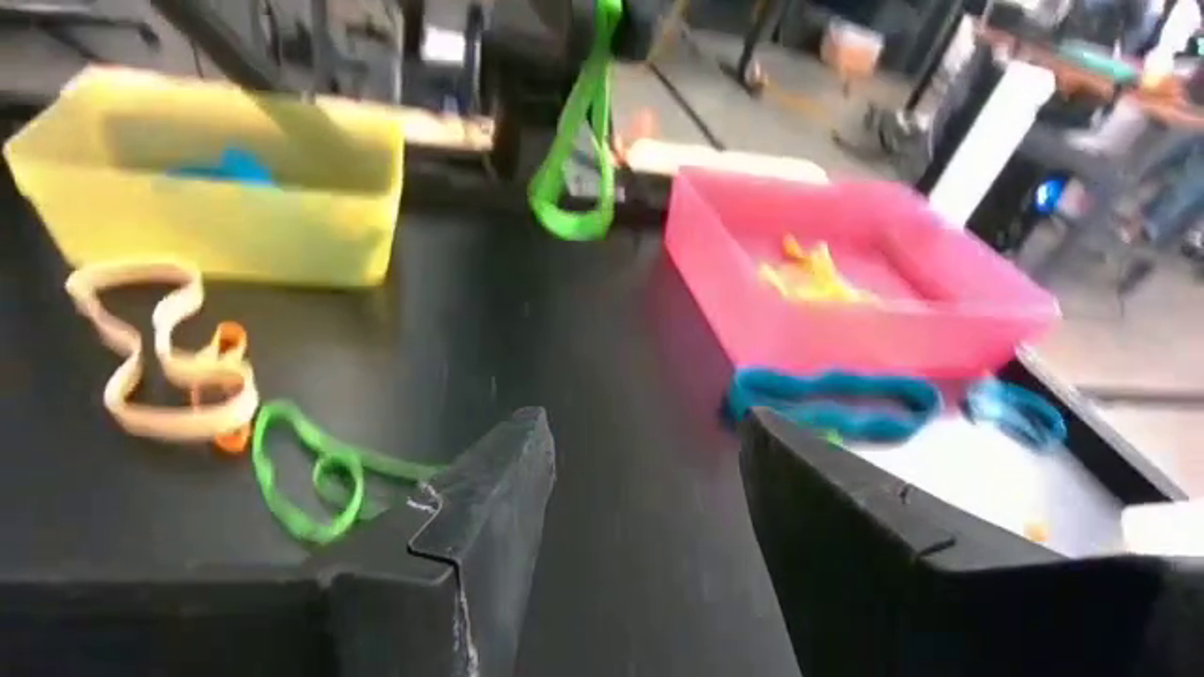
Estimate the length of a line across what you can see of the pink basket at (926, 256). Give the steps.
True size ≈ 27.5 cm
Edge pixels: (677, 265), (1048, 293)
Size in the image = sqrt((1048 - 677)^2 + (293 - 265)^2) = 372 px
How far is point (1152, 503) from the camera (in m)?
0.386
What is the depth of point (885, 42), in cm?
430.6
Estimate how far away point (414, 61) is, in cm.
241.7
